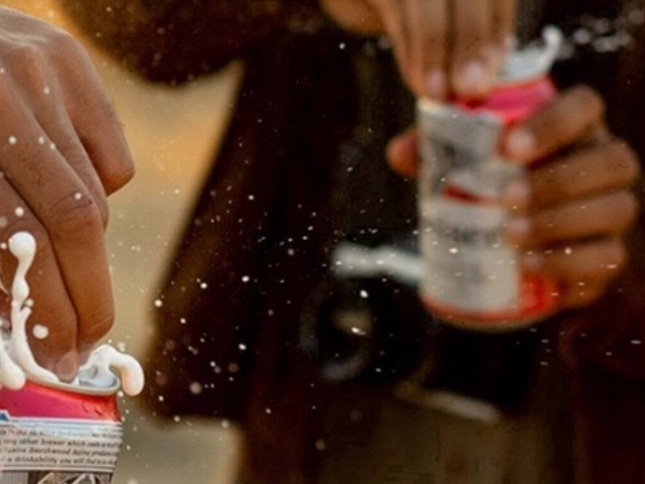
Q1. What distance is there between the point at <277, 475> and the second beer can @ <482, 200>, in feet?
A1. 0.7 ft

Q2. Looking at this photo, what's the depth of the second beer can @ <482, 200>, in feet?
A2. 3.7 ft

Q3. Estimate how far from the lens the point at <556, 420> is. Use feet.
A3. 4.0 ft

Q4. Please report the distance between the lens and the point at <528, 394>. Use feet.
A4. 4.0 ft

